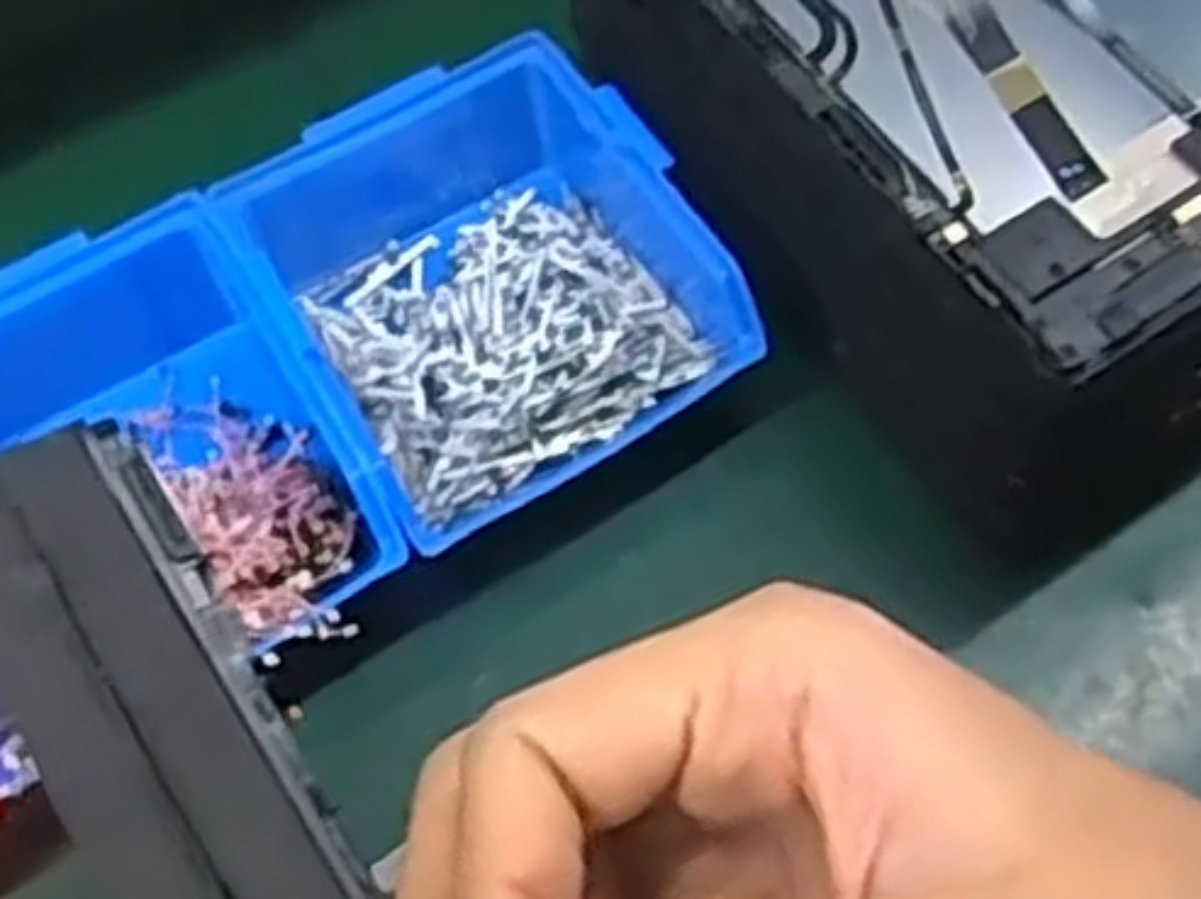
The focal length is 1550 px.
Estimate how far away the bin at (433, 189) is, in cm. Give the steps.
Edge pixels: (389, 87), (612, 458)
Actual size ≈ 13.9 cm
Size in pixels = √((612 - 389)² + (458 - 87)²) = 433 px
Depth = focal length · actual size / size in pixels = 1550 · 13.9 / 433 = 49.8 cm
